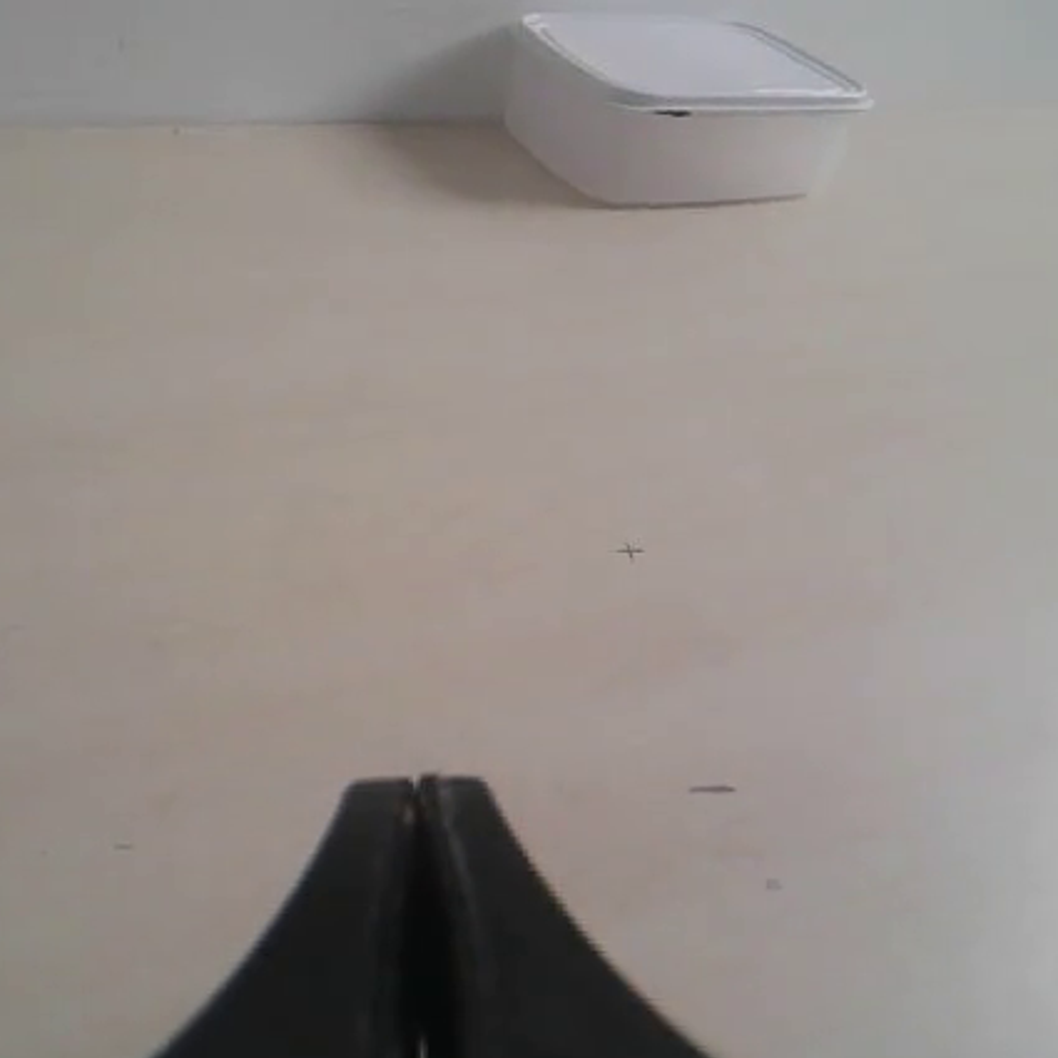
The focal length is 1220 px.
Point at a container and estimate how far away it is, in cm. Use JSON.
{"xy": [683, 105], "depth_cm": 63.5}
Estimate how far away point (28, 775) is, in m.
0.315
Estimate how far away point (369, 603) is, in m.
0.387
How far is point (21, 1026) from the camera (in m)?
0.264
